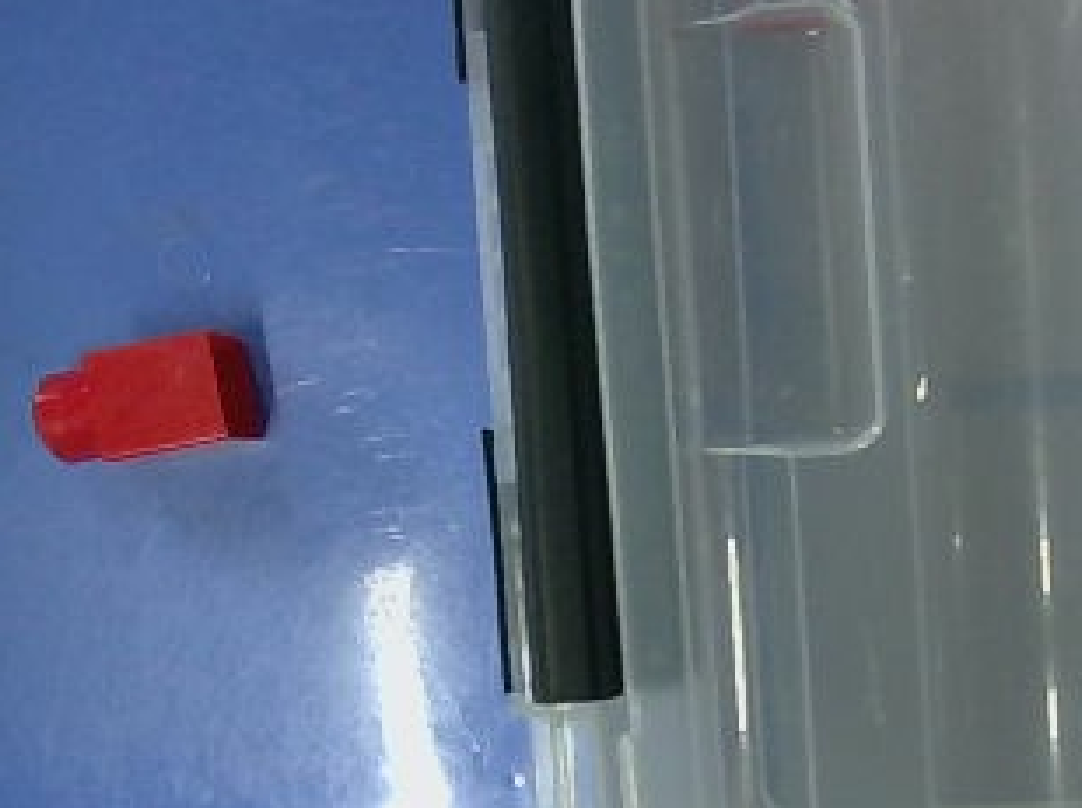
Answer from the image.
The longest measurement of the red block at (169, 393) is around 6 cm.
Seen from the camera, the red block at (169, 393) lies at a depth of 46 cm.
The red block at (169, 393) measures 3 cm across.
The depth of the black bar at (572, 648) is 31 cm.
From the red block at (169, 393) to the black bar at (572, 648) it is 21 cm.
